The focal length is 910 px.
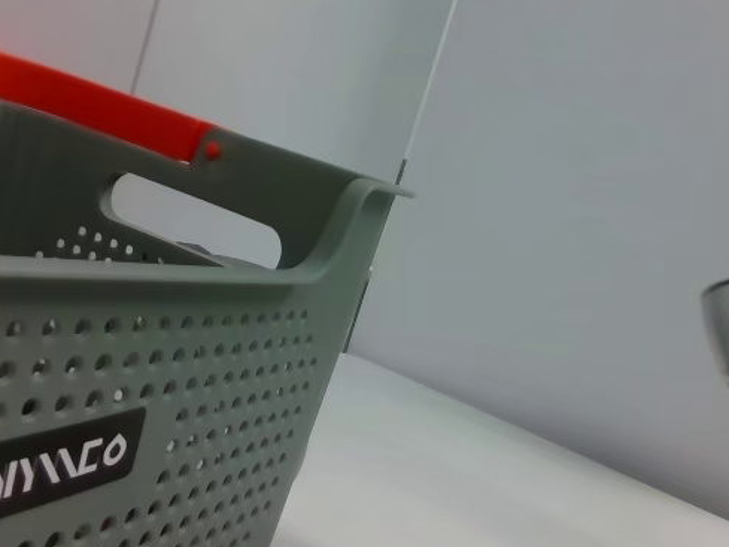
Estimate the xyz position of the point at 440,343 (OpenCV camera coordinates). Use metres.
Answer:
(0.076, 0.070, 0.905)

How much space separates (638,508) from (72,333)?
596 millimetres

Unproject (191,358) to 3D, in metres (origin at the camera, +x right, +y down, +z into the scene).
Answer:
(-0.052, 0.026, 0.273)

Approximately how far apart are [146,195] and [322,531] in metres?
0.28

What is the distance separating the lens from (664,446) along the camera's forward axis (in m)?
0.82

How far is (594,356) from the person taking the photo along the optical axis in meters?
0.85

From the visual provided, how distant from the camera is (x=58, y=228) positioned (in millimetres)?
476

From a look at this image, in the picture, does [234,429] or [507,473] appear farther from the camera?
[507,473]

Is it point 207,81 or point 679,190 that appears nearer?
point 207,81

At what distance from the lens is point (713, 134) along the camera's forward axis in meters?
0.80

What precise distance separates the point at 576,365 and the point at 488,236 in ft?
0.49

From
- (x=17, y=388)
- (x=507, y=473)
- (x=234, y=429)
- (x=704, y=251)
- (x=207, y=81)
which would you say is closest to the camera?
(x=17, y=388)

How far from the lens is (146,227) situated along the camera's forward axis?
65.3cm

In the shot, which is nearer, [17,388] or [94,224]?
[17,388]

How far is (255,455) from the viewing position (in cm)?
33.5

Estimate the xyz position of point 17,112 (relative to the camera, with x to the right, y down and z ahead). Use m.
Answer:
(-0.179, -0.083, 0.471)

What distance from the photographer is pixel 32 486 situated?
23.2 centimetres

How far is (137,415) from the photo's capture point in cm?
26.0

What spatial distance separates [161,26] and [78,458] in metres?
0.39

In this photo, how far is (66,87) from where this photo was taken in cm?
47.8

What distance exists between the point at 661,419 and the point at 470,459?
22.1cm

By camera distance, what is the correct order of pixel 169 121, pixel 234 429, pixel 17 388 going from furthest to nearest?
pixel 169 121
pixel 234 429
pixel 17 388

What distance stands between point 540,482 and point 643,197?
28.3cm
